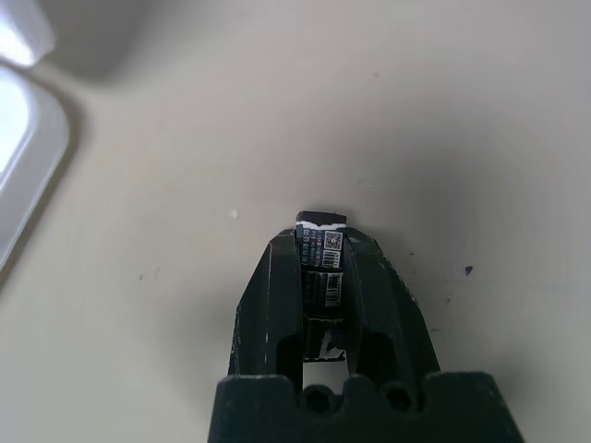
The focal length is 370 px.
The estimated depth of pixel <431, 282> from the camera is 120 mm.
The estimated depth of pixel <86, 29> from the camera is 127 mm.
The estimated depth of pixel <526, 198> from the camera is 121 mm.
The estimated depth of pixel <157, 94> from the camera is 123 mm.
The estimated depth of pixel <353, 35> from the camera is 125 mm.
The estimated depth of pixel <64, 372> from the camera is 117 mm.
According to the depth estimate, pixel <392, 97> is 124 mm from the camera.
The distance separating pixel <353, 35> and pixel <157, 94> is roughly 70 mm.
